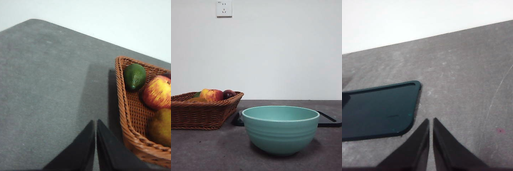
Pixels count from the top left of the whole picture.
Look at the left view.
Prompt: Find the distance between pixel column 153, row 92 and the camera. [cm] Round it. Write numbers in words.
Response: thirty-two centimetres

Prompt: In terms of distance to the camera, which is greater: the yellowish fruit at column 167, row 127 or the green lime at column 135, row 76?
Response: the green lime

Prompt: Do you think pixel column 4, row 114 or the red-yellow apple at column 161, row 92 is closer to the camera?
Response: pixel column 4, row 114

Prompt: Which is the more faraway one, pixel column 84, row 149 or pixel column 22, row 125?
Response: pixel column 22, row 125

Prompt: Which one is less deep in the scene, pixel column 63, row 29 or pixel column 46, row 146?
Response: pixel column 46, row 146

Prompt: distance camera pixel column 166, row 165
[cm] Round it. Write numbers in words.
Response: twenty-four centimetres

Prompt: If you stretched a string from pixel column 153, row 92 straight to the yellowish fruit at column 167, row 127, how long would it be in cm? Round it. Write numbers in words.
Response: nine centimetres

